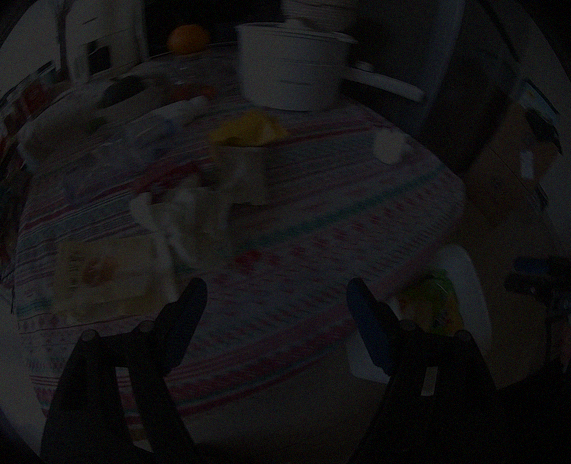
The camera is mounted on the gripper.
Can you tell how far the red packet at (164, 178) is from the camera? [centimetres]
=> 21.5 cm
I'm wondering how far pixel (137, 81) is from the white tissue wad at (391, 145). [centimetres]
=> 51.6 cm
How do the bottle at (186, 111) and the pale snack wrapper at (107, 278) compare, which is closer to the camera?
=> the pale snack wrapper
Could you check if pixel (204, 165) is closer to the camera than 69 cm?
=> yes
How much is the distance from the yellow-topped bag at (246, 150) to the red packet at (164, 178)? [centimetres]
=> 12.1 cm
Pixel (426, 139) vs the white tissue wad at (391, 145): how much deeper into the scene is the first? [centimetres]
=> 17.6 cm
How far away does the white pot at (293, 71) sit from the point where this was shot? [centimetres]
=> 31.8 cm
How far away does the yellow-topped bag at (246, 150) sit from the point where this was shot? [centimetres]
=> 28.7 cm
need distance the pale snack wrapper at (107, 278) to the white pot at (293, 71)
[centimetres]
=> 41.2 cm
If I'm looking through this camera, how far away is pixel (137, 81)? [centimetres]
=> 32.0 cm
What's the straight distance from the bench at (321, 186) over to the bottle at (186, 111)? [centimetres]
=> 28.0 cm
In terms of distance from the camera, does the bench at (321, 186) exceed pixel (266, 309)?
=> yes
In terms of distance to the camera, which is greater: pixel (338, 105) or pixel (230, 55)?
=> pixel (338, 105)
